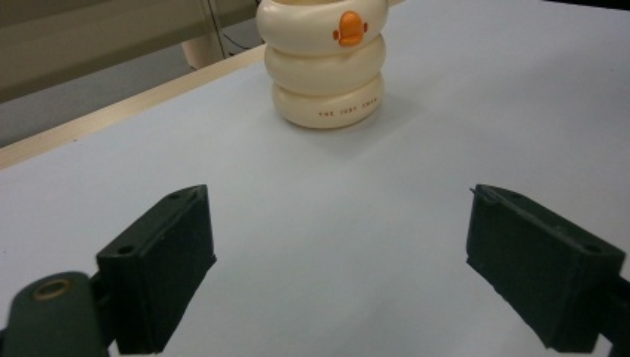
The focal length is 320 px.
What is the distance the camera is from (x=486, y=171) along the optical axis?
0.234 meters

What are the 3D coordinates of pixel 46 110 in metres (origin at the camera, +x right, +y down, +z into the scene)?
(-1.432, -0.363, 1.706)

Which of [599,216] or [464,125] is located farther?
[464,125]

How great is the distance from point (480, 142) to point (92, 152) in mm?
338

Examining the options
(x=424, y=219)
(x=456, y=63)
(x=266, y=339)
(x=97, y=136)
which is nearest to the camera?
(x=266, y=339)

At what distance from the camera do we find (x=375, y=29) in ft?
0.771

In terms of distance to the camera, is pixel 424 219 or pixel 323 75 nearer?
pixel 424 219

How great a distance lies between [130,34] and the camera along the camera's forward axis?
4.637 ft

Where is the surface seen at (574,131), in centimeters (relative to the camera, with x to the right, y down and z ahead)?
(21.1, -3.8, 26.0)

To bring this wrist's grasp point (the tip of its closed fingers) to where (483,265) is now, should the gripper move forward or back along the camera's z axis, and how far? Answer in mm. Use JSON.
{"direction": "back", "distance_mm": 21}

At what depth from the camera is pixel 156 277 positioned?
2.68 inches

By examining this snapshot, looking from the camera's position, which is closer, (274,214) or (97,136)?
(274,214)

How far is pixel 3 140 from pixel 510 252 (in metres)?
2.200

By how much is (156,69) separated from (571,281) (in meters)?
2.305

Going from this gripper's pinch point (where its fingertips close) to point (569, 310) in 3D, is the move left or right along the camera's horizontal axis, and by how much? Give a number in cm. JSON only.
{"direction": "right", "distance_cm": 4.3}

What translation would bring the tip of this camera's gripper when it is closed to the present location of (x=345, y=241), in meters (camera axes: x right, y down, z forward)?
(0.009, 0.031, 0.087)

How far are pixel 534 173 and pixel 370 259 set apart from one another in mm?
140

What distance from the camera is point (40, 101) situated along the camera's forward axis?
1714mm

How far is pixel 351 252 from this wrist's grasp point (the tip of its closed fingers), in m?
0.090

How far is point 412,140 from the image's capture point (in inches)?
10.49

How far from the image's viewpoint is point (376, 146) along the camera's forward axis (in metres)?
0.265

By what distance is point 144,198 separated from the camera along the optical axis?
0.242m

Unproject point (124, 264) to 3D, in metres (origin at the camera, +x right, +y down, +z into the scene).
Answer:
(-0.037, 0.017, 0.063)

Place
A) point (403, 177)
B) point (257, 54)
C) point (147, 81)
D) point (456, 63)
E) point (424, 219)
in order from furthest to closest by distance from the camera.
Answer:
point (147, 81) > point (257, 54) > point (456, 63) > point (403, 177) > point (424, 219)

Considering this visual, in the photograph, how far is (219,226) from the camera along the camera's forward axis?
0.216m

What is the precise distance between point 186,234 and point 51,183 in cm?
26.1

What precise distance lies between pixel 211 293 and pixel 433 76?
11.80 inches
